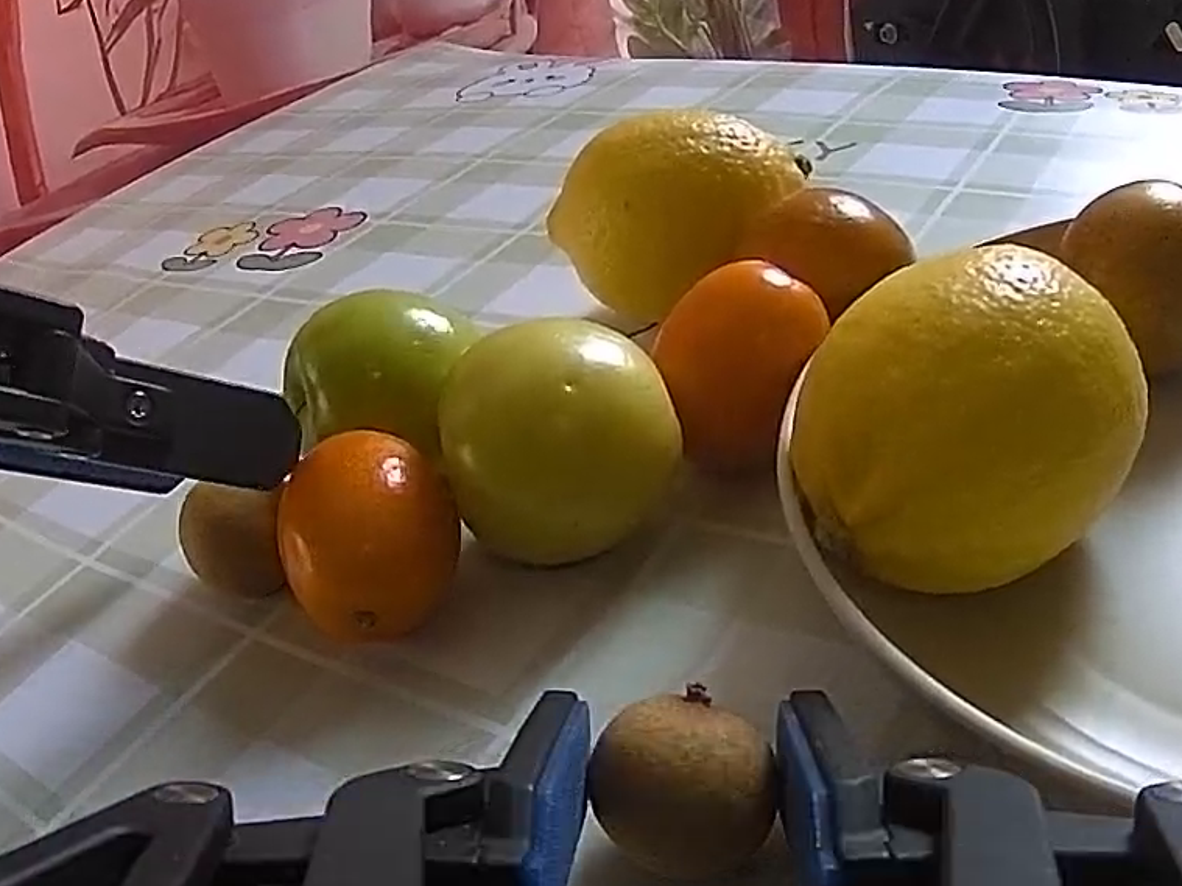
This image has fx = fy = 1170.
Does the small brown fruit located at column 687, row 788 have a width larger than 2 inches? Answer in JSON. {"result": false}
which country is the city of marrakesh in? marrakesh is in morocco.
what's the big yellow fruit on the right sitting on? a white plate
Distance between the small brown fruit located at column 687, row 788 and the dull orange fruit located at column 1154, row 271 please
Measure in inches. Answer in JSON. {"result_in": 5.9}
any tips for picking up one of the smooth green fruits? grip it gently around its widest part so it doesn't roll away or bruise.
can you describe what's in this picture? a gripper is closing around a small round brown fruit on a checked, flower-patterned tablecloth, with yellow, orange and green fruits and a white plate nearby.
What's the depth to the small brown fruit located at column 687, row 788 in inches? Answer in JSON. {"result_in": 5.0}
